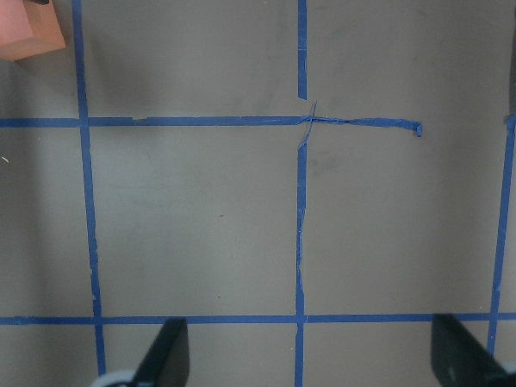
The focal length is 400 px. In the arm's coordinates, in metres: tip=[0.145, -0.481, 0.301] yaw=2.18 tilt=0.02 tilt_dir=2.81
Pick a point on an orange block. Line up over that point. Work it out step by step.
Orange block: pixel (29, 25)
Spot straight below the gripper: (285, 207)
Offset right in the picture ≈ -0.237 m
Offset up in the picture ≈ 0.190 m
Picture right, in the arm's axes = (cos(yaw), sin(yaw)) = (cos(2.18), sin(2.18)) = (-0.572, 0.820)
Picture up, in the arm's axes = (-sin(yaw), cos(yaw)) = (-0.820, -0.572)
Move = offset right × picture right + offset up × picture up = -0.237 × (-0.572, 0.820) + 0.190 × (-0.820, -0.572) = (-0.020, -0.303) m
Target = tip + move = (0.145, -0.481) + (-0.020, -0.303) = (0.125, -0.784) m
Distance to move = √((-0.020)² + (-0.303)²) = 0.304 m
Lined up before the move (within 0.02 m)? 0.304 ≥ 0.02, so no
